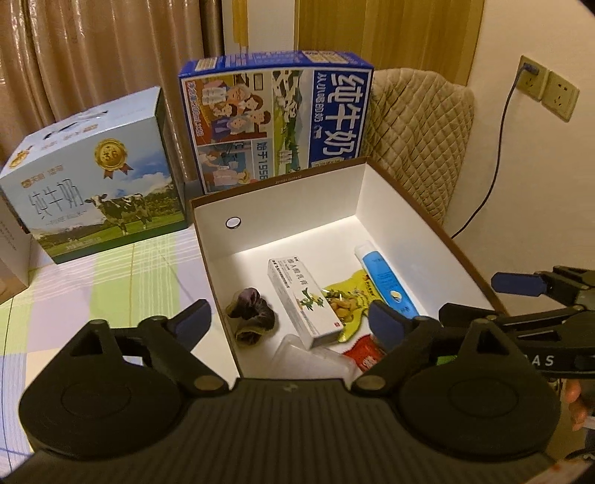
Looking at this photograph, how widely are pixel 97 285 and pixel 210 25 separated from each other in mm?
1076

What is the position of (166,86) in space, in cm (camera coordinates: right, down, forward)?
(-54.2, -65.2, 98.9)

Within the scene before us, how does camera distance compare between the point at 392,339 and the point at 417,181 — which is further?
the point at 417,181

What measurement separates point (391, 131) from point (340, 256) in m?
0.304

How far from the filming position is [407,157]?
58.1cm

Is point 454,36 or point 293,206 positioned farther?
point 454,36

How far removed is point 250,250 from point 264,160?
0.494 feet

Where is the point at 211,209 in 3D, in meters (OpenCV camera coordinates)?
(-0.094, -0.032, 0.315)

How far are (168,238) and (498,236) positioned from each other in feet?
2.678

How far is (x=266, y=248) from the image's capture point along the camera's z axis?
402 millimetres

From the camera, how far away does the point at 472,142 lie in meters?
0.622

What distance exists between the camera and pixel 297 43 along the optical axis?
38.4 centimetres

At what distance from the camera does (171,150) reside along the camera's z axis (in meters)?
0.379

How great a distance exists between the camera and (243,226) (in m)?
0.362

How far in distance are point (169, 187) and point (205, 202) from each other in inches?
3.77

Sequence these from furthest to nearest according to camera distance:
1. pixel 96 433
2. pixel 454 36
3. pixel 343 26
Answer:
pixel 454 36 → pixel 343 26 → pixel 96 433

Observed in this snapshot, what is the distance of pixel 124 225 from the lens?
373 millimetres

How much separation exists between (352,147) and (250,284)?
0.281 m

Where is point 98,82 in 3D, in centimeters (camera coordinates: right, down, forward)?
(-84.2, -67.7, 85.2)

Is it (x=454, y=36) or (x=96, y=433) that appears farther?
(x=454, y=36)

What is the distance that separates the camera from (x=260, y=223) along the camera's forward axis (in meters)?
0.369

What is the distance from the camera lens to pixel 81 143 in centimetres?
25.8

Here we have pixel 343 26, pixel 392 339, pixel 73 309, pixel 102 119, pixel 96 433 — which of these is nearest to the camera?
pixel 96 433
